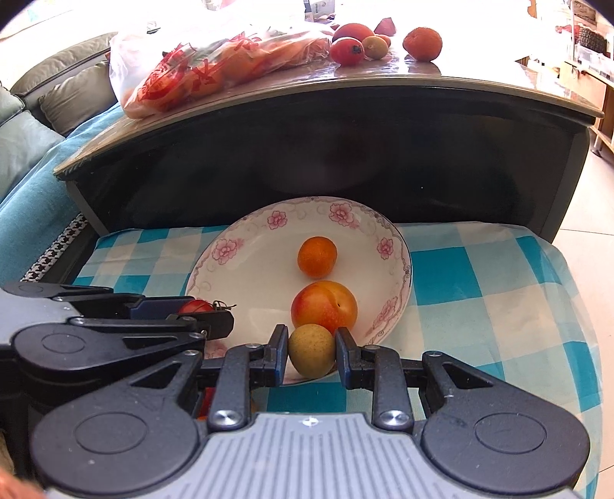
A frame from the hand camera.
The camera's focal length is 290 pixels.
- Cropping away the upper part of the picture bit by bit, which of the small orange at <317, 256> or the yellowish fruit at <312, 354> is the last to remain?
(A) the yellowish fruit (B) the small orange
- A
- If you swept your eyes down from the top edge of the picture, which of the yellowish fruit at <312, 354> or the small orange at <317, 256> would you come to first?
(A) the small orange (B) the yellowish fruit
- A
